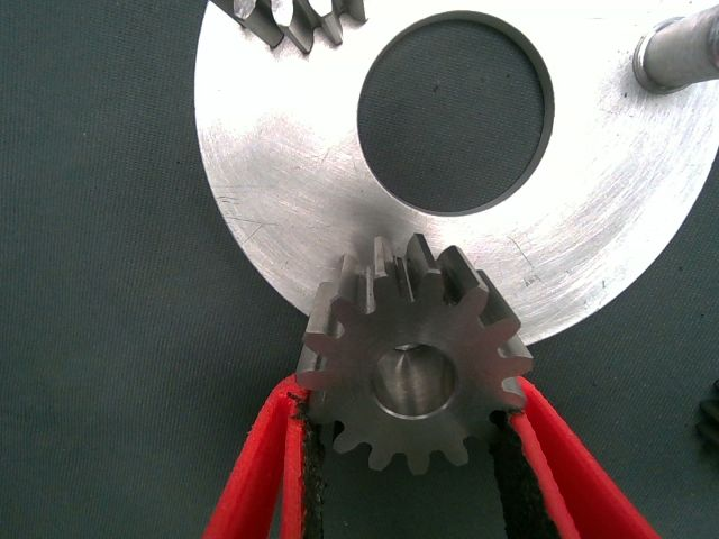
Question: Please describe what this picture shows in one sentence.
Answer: Red and black gripper fingers hold a grey metal gear over a round silver plate with a hole in it, which lies on a dark surface.

Question: From where this photo was taken, how far away is the brushed silver disc seen at (302, 179) in m?
Answer: ~0.11 m

Question: The toothed grey gear seen at (412, 362) is how far from the camera in m?
Answer: ~0.09 m

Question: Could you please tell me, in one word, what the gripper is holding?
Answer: Gear

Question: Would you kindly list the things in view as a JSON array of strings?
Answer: ["metal gear held by the gripper", "round metal plate with a hole", "metal post", "partly visible toothed metal part", "dark object at the right edge", "red and black gripper fingers", "dark cloth-like surface"]

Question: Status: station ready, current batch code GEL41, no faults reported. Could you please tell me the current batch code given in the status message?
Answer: The batch code is GEL41.

